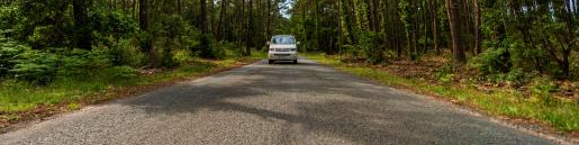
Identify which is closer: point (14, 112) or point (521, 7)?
point (14, 112)

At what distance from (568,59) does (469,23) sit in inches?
1170

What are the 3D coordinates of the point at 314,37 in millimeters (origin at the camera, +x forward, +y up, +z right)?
(62547, 5402, 3802)

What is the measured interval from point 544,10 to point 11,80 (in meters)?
12.5

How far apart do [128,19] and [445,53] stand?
74.1 ft

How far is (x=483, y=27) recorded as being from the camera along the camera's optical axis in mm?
11148

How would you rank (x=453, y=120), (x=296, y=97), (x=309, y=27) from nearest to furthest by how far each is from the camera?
(x=453, y=120), (x=296, y=97), (x=309, y=27)

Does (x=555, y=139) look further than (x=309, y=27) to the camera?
No

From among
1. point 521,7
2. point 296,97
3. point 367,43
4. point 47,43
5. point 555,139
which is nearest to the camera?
point 555,139

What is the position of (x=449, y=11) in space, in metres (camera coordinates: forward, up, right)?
(15.48, 2.31, 6.07)

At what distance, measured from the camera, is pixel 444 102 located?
23.8 ft

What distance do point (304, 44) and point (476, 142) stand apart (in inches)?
2286

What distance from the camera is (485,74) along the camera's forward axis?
11.8m

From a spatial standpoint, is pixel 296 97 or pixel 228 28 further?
pixel 228 28

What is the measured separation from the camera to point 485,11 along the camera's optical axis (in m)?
11.1

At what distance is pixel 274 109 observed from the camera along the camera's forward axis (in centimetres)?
600

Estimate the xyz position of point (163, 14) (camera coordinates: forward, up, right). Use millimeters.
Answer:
(17358, 2538, -5474)

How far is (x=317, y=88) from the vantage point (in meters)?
9.22

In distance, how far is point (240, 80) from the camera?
1110cm

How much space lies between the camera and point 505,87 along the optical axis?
9.42 meters

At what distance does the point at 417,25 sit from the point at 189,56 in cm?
2576

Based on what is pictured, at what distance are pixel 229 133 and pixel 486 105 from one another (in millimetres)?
4528

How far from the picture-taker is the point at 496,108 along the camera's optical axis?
20.8ft
